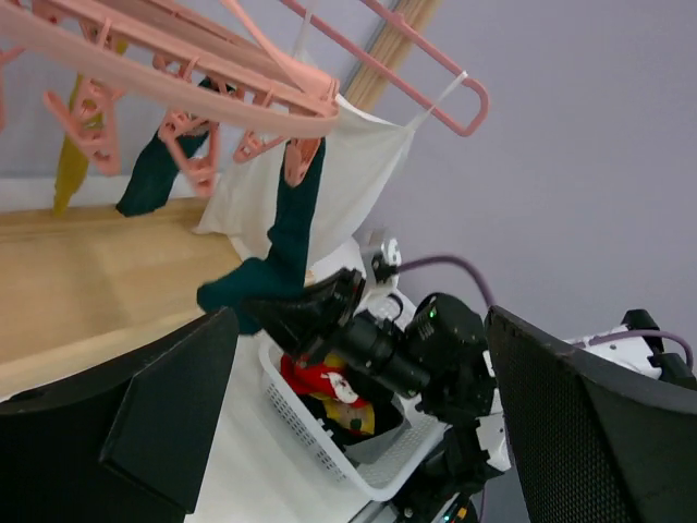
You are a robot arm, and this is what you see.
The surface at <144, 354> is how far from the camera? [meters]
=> It's about 0.101 m away.
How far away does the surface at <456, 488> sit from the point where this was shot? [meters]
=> Close to 0.628 m.
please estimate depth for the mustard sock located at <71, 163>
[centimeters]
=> 54.4 cm.
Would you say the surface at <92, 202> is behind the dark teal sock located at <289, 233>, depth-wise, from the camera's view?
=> yes
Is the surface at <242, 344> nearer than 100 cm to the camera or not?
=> yes
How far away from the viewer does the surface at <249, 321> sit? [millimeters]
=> 458 mm or so.
